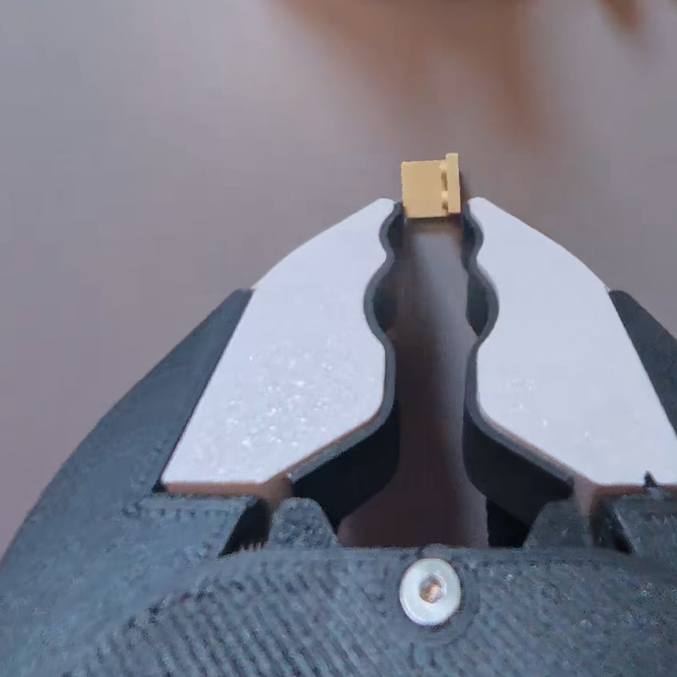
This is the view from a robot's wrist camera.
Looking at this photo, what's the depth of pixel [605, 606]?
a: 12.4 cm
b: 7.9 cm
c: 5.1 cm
c

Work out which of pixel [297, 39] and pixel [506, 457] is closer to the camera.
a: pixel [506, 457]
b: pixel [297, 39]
a

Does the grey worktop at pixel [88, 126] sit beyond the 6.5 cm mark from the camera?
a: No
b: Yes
b

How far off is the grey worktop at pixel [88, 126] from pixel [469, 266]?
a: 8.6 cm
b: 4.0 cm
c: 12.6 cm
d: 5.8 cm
c

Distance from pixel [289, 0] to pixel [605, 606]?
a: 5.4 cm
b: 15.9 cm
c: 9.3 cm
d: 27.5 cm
b

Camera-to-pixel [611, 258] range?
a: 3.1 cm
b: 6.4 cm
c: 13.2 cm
c

